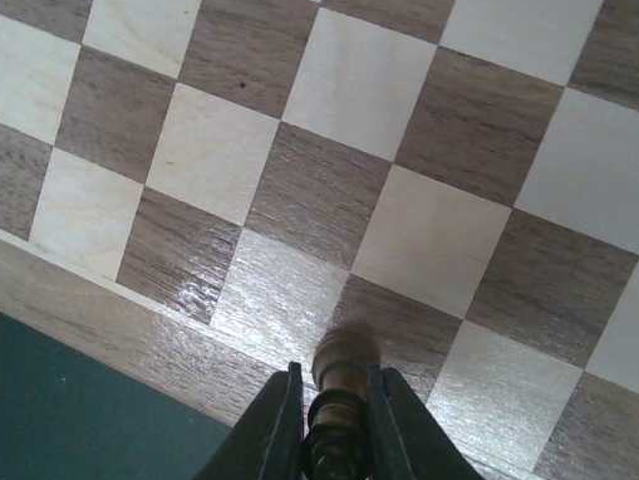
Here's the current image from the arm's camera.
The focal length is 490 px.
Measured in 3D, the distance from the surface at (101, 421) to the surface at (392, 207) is 5.2 inches.
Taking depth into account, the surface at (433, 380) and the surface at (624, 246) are 2.2 inches apart.
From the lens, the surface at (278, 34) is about 4.8 inches away.
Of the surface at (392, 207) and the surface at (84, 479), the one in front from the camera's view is the surface at (392, 207).
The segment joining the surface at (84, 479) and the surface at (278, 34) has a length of 6.7 inches.
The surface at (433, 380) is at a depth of 5.0 inches.
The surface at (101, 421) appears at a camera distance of 7.0 inches.
